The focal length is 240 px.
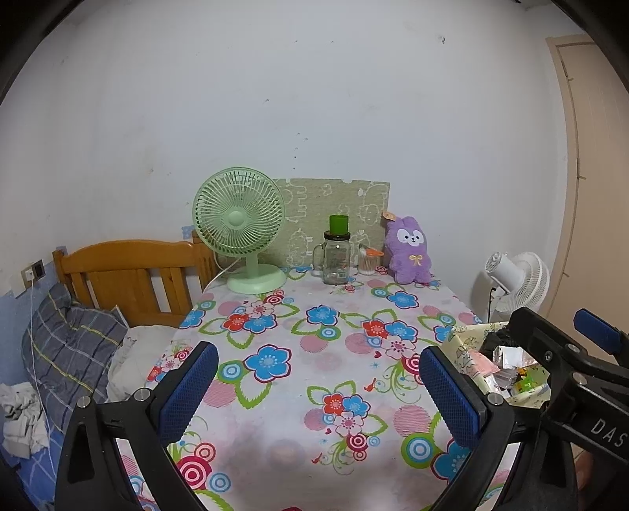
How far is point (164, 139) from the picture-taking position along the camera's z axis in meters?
0.592

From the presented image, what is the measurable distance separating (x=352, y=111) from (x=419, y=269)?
0.528m

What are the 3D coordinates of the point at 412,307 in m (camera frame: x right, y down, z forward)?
(0.239, 0.081, 0.568)

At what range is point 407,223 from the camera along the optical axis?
735 millimetres

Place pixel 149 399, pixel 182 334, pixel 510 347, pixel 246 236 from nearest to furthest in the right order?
pixel 149 399, pixel 510 347, pixel 182 334, pixel 246 236

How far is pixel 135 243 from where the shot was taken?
27.18 inches

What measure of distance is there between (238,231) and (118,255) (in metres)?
0.616

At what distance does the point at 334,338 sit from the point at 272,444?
0.814 ft

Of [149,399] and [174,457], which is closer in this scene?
[149,399]

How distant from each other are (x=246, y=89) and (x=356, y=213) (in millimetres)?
543

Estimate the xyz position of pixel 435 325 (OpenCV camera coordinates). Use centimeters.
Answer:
(26.7, 11.5, 49.3)

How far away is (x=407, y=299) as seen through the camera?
0.608 metres

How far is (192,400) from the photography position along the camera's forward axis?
80 mm

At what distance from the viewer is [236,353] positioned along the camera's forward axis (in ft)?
1.366

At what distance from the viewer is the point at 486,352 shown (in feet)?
0.992

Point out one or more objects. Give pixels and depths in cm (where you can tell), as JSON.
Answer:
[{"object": "green desk fan", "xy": [241, 232], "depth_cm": 52.2}, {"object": "small glass", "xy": [367, 261]}, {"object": "purple plush bunny", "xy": [409, 256], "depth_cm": 67.8}, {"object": "pillow", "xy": [70, 346]}]

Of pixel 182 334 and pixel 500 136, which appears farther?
pixel 500 136

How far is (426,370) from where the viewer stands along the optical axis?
10.2 cm
